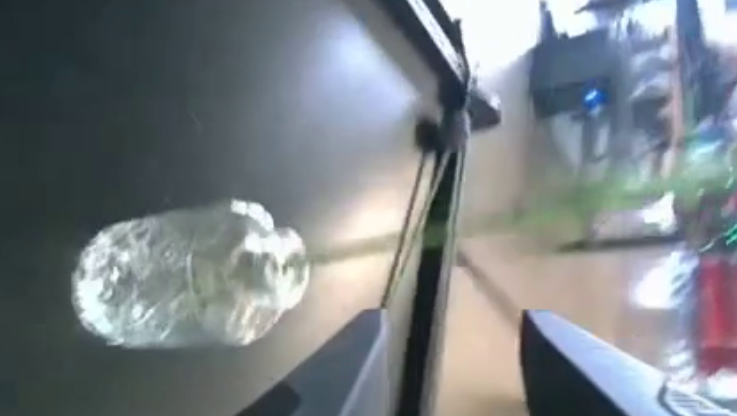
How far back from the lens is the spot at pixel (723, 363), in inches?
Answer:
Close to 175.1 inches.
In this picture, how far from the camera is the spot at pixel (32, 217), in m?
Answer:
0.269 meters or so.
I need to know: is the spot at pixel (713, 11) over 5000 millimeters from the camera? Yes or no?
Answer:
No
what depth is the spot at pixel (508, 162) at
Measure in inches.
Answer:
115.7 inches or so.
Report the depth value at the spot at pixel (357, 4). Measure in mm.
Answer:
About 519 millimeters.
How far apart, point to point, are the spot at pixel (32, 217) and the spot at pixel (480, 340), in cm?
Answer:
The distance is about 239.3 centimeters.
